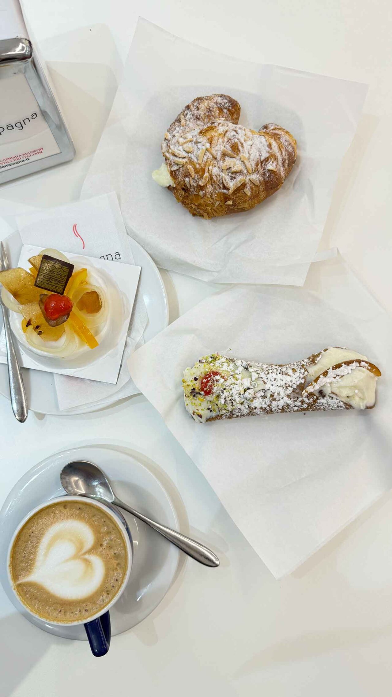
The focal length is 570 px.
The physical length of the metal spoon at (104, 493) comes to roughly 6 inches.
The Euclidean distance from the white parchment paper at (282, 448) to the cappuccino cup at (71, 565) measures 7 inches.
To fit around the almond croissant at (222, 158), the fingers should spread 4 inches.
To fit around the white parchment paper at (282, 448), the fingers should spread 9 inches.
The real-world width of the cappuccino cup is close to 4 inches.
